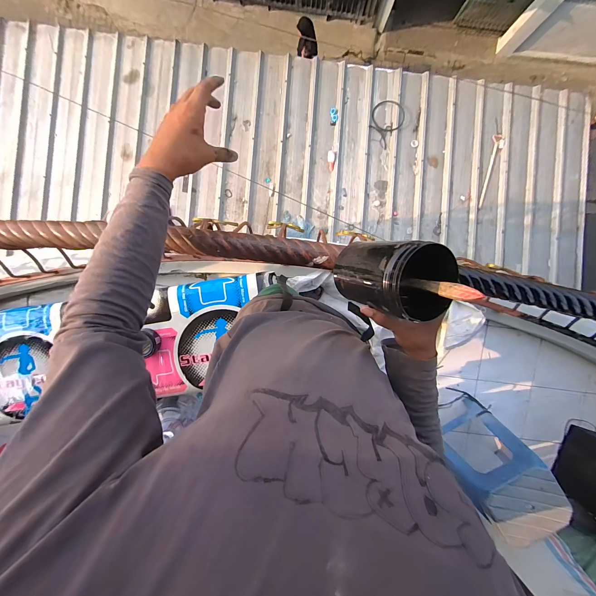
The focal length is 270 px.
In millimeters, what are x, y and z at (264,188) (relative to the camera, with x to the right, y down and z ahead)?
(-289, -938, 2313)

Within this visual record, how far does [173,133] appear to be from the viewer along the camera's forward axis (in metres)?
0.35

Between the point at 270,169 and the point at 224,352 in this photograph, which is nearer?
the point at 224,352

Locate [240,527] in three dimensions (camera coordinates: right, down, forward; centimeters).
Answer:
(-3.4, 13.4, 15.7)

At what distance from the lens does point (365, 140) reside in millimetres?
2354

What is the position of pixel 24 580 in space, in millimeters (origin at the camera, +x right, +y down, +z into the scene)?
(-128, 133, 127)

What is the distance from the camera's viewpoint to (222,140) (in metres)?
2.33

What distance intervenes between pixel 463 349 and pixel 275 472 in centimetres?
154.2

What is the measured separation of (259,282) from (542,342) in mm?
1535

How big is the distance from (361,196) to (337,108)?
0.81m

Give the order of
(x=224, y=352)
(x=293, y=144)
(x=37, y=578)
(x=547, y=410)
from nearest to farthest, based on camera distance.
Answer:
(x=37, y=578)
(x=224, y=352)
(x=547, y=410)
(x=293, y=144)

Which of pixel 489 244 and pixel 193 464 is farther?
pixel 489 244

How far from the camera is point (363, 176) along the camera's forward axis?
234.4cm

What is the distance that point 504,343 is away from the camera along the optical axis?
56.41 inches

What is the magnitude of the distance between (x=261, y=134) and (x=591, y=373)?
2.78 m

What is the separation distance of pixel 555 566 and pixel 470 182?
249.1cm

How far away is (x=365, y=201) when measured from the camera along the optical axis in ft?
7.73

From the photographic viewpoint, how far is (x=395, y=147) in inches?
92.82

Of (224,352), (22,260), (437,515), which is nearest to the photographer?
(437,515)

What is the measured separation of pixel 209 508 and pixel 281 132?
268.8 centimetres

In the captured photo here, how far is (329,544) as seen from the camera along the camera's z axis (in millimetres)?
170

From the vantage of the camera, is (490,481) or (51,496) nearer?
(51,496)

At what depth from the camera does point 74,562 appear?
0.13 metres
